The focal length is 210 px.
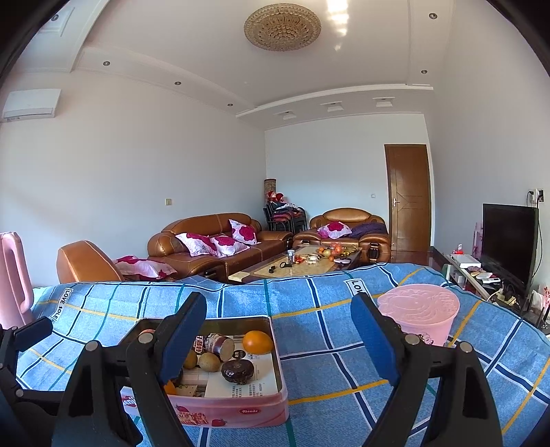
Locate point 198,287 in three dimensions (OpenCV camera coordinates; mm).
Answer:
(-146, 94, 363)

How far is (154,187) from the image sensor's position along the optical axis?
235.3 cm

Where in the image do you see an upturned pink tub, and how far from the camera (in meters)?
(419, 309), 0.184 meters

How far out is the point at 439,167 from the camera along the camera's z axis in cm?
288.3

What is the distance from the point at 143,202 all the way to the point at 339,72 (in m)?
3.289

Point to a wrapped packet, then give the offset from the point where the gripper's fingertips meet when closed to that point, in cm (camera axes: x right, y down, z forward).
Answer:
(215, 343), offset (-8.0, 9.9, 10.6)

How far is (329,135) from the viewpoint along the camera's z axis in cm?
401.5

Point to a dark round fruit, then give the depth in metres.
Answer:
[237,371], 0.192 metres

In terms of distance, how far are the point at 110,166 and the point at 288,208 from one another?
10.343 feet

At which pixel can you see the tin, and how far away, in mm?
(241,408), 132 mm

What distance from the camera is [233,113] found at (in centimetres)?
357.3

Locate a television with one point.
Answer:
[509,240]

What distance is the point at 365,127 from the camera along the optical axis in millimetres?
3670

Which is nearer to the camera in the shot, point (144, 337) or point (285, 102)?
point (144, 337)

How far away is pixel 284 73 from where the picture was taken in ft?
7.980

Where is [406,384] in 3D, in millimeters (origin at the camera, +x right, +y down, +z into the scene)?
(43, 50, 48)

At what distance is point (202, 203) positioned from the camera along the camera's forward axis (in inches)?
123.02

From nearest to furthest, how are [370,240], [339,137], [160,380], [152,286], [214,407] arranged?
[160,380] < [214,407] < [152,286] < [370,240] < [339,137]

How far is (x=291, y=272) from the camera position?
1.589 metres

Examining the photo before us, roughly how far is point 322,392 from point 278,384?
50 millimetres

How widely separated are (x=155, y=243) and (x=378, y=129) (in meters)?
4.415

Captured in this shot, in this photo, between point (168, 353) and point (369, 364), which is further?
point (369, 364)
